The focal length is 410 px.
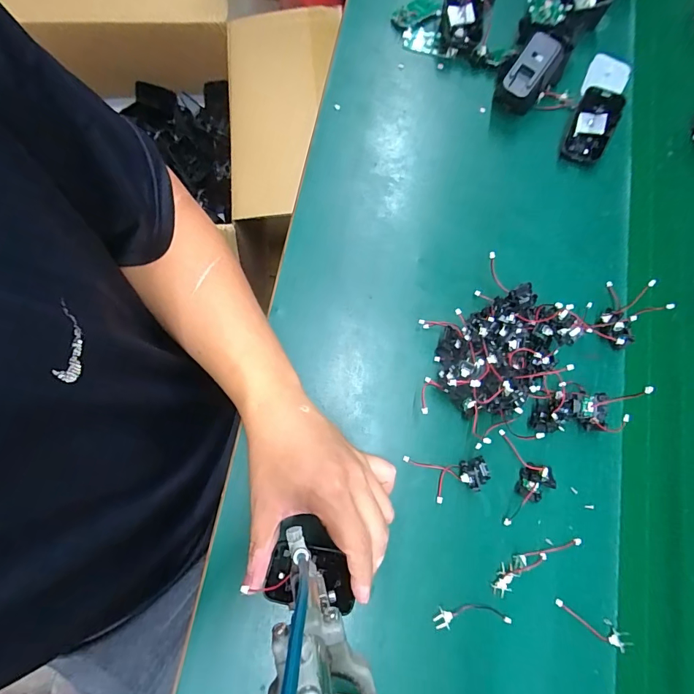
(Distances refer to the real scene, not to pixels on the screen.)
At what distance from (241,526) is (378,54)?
519 mm

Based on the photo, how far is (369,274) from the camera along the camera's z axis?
41.5 centimetres

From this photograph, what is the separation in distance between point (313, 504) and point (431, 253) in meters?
0.266

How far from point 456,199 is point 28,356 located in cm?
38.8

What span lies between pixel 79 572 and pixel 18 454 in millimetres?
108

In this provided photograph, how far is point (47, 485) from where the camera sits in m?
0.232

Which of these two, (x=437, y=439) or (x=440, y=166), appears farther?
(x=440, y=166)

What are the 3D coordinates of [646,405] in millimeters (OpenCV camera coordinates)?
(319, 63, 435)

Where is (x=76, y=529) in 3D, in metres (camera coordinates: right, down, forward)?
(-0.171, 0.115, 0.258)

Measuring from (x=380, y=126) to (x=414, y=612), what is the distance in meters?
0.478

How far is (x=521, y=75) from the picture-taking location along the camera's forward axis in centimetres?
42.5

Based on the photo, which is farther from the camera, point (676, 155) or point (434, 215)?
point (676, 155)

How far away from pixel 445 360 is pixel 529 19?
0.416 metres

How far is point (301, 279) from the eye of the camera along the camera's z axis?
1.347ft

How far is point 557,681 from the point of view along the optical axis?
32.8 cm

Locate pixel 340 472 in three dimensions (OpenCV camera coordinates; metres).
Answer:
(-0.005, 0.092, 0.299)

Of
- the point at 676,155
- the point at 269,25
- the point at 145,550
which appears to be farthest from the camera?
the point at 269,25

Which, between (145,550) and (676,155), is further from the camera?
(676,155)

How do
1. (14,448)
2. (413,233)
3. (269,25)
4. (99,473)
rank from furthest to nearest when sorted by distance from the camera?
(269,25)
(413,233)
(99,473)
(14,448)

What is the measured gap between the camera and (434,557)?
351mm

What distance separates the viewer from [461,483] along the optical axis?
14.27 inches

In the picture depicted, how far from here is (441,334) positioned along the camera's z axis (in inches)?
15.51

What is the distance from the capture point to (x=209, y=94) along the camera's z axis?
735 mm
